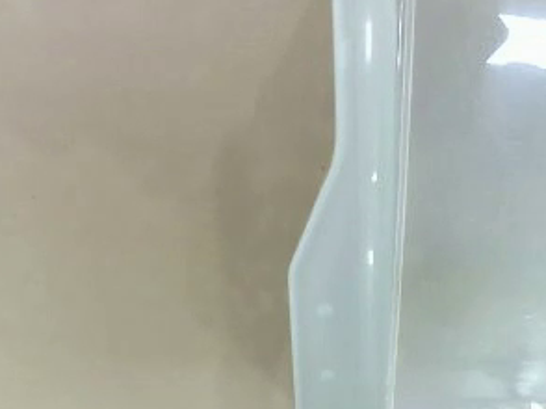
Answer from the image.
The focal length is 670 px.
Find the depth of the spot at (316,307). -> 8.4 cm
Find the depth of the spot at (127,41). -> 14.8 cm
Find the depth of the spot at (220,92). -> 15.1 cm
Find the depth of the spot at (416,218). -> 15.9 cm
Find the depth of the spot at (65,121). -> 15.7 cm
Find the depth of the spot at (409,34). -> 13.9 cm
